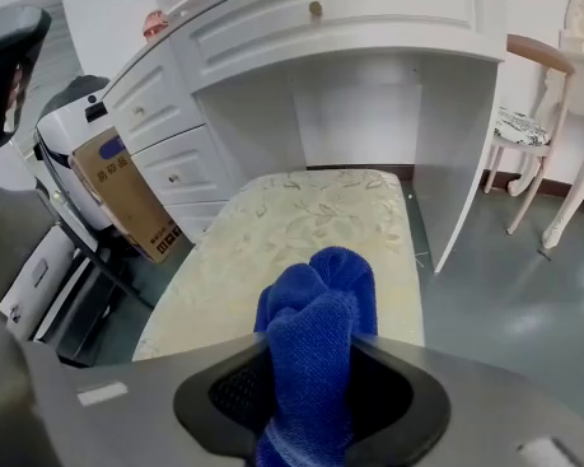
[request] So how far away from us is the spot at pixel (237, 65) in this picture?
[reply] ~28.1 centimetres
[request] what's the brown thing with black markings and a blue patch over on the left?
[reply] a cardboard box
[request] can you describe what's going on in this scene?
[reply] a gripper is holding a bunched-up blue cloth in front of a cream padded seat with a floral pattern. behind it is a white desk with drawers, with a cardboard box and some black and white items to the left. a wooden-backed chair stands on the shiny grey-green floor to the right.
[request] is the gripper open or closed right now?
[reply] closed on something blue
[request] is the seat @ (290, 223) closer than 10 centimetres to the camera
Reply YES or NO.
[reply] NO
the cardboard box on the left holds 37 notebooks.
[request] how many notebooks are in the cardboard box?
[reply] 37 notebooks
